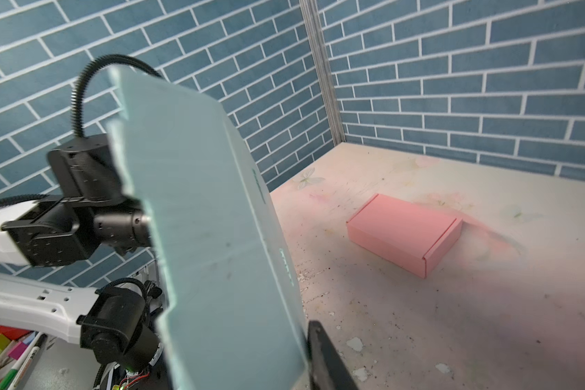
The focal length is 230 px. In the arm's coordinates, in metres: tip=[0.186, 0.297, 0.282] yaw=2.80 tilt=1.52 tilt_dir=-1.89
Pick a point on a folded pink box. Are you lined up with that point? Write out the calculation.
Folded pink box: pixel (402, 230)
Where the gripper would land, going straight down: below the image
Error right in the image ≈ 0.160 m
Error up in the image ≈ 0.267 m
Image right, in the arm's axes = (cos(yaw), sin(yaw)) = (cos(2.80), sin(2.80)) = (-0.942, 0.335)
Image up, in the arm's axes = (-sin(yaw), cos(yaw)) = (-0.335, -0.942)
Move = error right * image right + error up * image up = 0.160 * (-0.942, 0.335) + 0.267 * (-0.335, -0.942) = (-0.240, -0.198) m
Goal = tip + move = (0.186, 0.297) + (-0.240, -0.198) = (-0.054, 0.099) m
Distance to move = sqrt((-0.240)^2 + (-0.198)^2) = 0.311 m
Lined up (within 0.02 m)? 0.311 >= 0.02, so no
